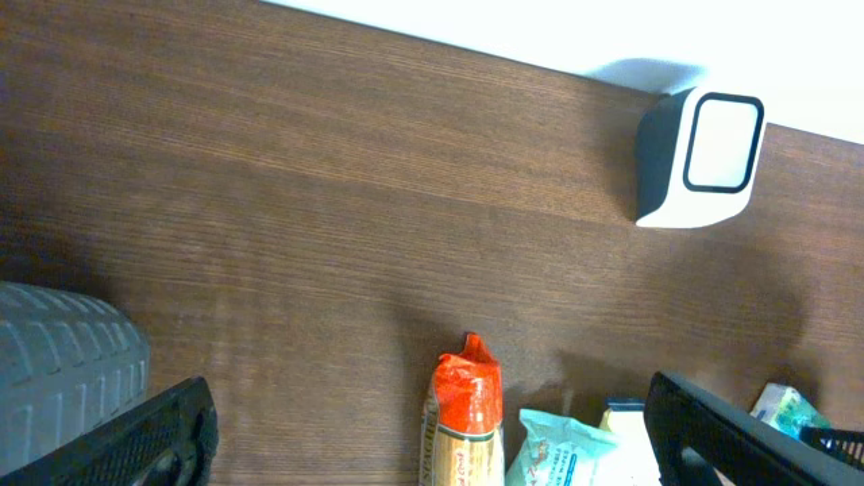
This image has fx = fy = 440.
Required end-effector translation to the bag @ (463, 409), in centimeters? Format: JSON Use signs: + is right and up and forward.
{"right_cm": 2.3, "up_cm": -18.7, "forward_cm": 17.2}
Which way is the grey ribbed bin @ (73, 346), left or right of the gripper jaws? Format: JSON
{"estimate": "left"}
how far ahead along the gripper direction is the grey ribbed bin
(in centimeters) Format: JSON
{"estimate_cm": 11.3}
